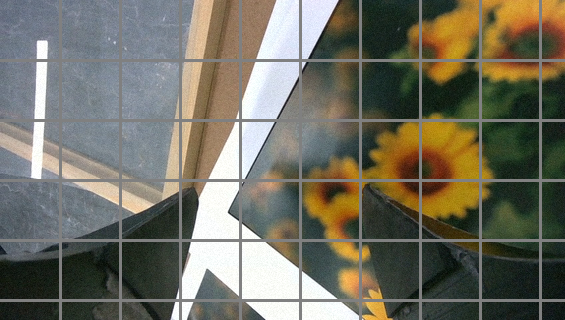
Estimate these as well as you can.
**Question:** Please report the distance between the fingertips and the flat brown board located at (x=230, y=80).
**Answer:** Approx. 9.0 cm.

